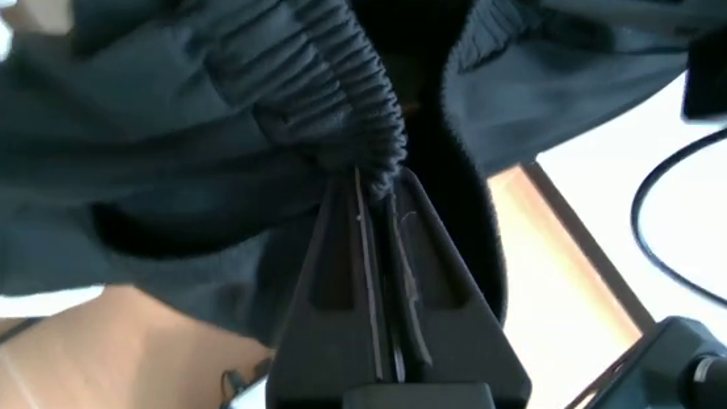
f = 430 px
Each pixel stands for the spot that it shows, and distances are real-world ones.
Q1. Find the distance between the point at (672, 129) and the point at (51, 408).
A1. 172.6 cm

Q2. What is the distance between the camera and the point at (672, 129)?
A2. 115.3 cm

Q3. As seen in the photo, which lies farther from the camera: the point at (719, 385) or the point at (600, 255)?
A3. The point at (600, 255)

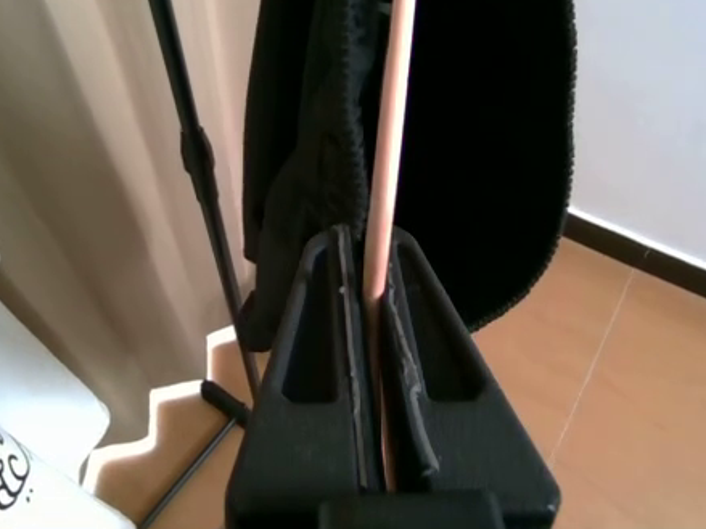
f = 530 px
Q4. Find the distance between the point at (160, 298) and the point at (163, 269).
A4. 6.8 cm

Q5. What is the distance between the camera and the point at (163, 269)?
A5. 97.7 cm

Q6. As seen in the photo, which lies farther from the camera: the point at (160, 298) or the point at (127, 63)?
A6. The point at (160, 298)

